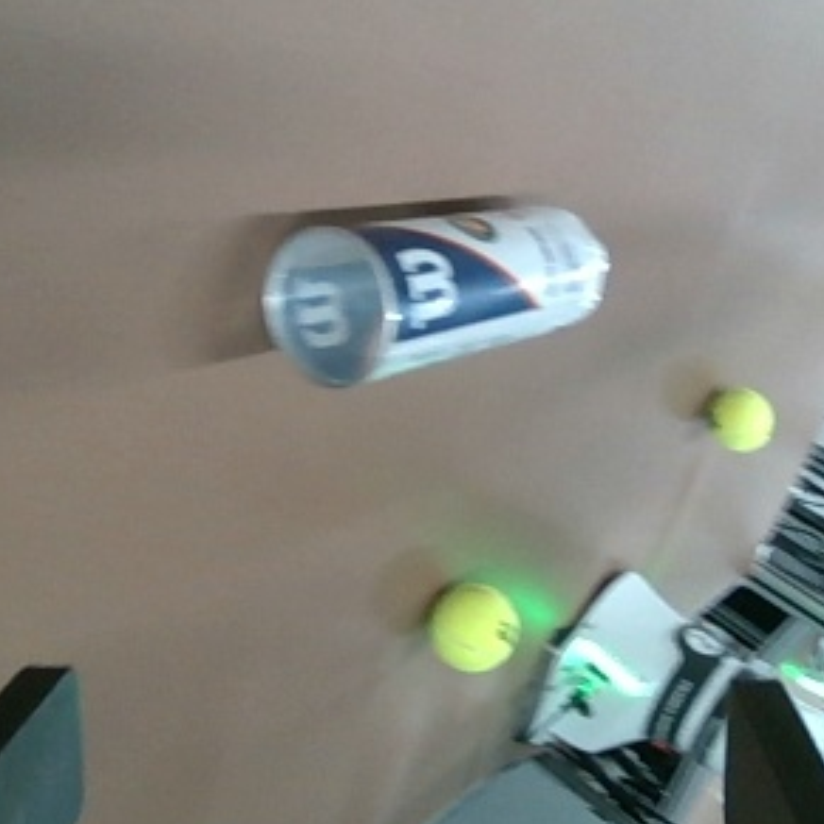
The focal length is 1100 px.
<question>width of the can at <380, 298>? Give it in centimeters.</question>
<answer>7.0 centimeters</answer>
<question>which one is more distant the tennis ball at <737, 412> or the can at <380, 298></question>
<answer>the tennis ball</answer>
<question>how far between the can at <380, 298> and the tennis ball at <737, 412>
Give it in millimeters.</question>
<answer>763 millimeters</answer>
